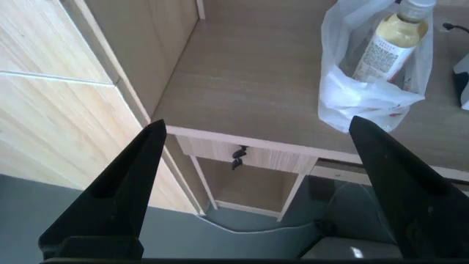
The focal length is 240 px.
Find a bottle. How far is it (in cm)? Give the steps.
Position in the image: (403, 28)
Edges: (377, 27), (412, 52)
Size in the image = √((412 − 377)² + (52 − 27)²) = 43 px
Actual size ≈ 6.4 cm
Depth = focal length × actual size ÷ size in the image = 240 × 6.4 ÷ 43 = 35.7 cm
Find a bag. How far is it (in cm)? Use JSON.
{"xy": [375, 100], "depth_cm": 37.8}
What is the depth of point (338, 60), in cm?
46.5
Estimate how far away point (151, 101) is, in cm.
45.0
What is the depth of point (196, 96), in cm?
48.4
